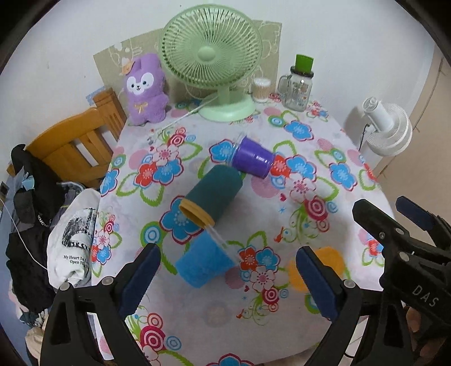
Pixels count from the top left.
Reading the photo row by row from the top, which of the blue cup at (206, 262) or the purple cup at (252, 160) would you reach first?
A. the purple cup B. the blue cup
A.
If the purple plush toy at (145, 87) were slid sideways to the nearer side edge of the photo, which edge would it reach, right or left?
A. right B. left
B.
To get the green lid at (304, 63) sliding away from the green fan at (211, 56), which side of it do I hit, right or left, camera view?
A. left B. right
A.
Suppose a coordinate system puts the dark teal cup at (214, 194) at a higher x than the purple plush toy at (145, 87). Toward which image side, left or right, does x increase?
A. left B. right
B.
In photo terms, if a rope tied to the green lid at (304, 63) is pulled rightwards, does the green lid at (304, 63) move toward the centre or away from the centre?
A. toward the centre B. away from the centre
B.
